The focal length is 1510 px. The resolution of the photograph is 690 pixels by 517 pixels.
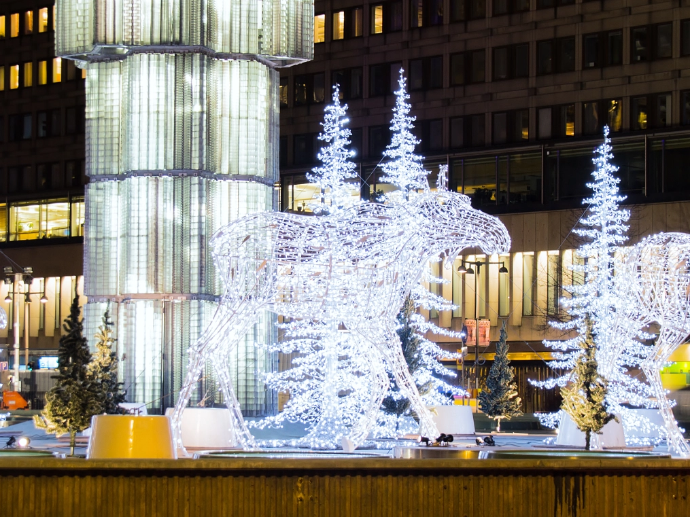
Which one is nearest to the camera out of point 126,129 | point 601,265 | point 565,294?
point 126,129

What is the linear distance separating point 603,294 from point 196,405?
13.5m

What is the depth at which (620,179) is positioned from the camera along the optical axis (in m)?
62.9

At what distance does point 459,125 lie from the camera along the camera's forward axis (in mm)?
68231

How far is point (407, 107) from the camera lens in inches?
1708

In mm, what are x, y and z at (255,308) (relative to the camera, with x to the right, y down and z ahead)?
(-1548, 867, 25987)

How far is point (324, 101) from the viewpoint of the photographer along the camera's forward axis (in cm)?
7191

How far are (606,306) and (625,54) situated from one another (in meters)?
21.6

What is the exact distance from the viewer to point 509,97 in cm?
6643

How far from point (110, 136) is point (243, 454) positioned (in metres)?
15.7

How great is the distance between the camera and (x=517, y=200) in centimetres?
6634

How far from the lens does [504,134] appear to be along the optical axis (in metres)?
66.7

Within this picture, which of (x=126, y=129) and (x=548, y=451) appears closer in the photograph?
(x=548, y=451)

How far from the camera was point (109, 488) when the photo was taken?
15376 mm

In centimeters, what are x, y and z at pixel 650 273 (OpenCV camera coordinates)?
(536, 26, 2659)

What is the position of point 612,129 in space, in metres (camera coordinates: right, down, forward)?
(11.25, -5.44, 63.56)

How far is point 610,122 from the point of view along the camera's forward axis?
63679 millimetres

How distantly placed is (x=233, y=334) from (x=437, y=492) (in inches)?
444

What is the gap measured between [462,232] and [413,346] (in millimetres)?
15272

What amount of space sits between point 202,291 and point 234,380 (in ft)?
7.85

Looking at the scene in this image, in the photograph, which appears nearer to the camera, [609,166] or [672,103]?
[609,166]

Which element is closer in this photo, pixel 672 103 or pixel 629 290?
pixel 629 290

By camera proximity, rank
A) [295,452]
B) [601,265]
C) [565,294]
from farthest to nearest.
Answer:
[565,294] → [601,265] → [295,452]
